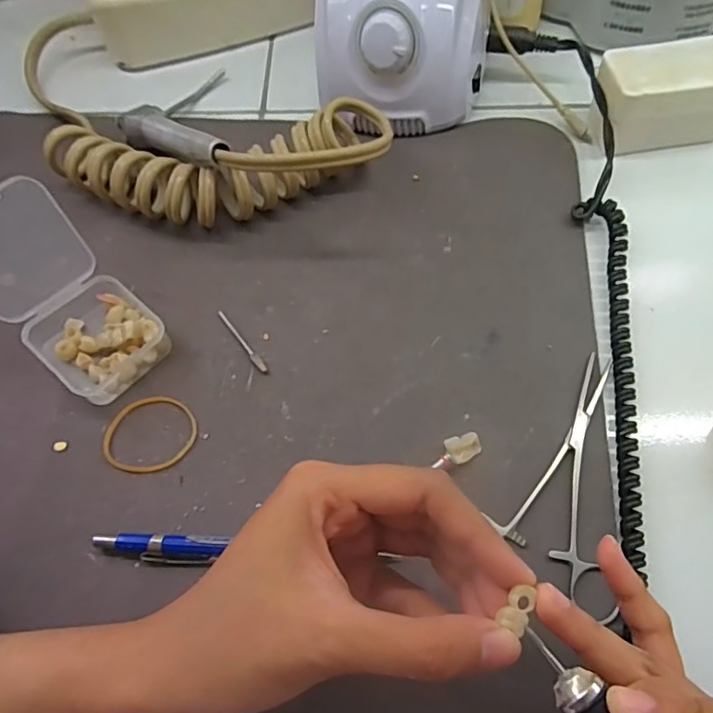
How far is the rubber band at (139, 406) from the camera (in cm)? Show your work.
Opposite edges: (102, 435), (199, 435)
True size ≈ 4.9 cm
Size in the image = 199 - 102 = 97 px
Focal length ≈ 530 px
Depth = focal length * true size / size in the image = 530 * 4.9 / 97 = 26.8 cm
